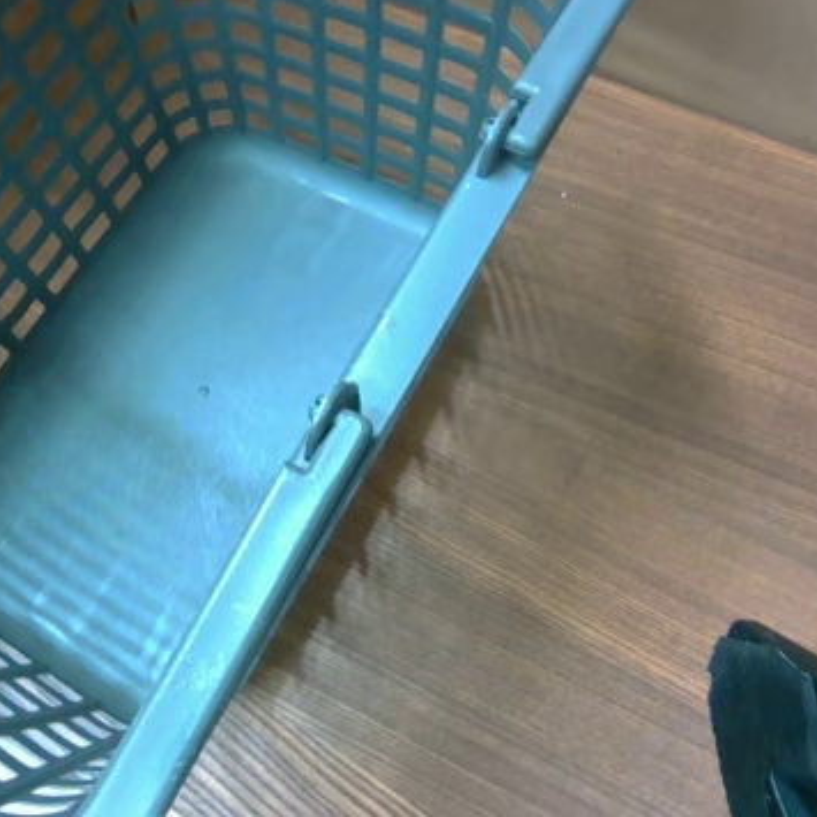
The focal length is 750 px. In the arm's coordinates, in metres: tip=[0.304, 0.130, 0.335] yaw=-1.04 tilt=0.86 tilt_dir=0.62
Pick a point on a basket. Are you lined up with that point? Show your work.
Basket: at (37, 242)
Where the gripper would land, going straight down: (382, 705)
Error right in the image ≈ -0.197 m
Error up in the image ≈ 0.250 m
Image right, in the arm's axes = (cos(yaw), sin(yaw)) = (cos(-1.04), sin(-1.04)) = (0.506, -0.862)
Image up, in the arm's axes = (-sin(yaw), cos(yaw)) = (0.862, 0.506)
Move = error right × image right + error up × image up = -0.197 × (0.506, -0.862) + 0.250 × (0.862, 0.506) = (0.116, 0.296) m
Goal = tip + move = (0.304, 0.130) + (0.116, 0.296) = (0.420, 0.426) m
Length of the move = √(0.116² + 0.296²) = 0.318 m
Lined up (within 0.02 m)? 0.318 ≥ 0.02, so no
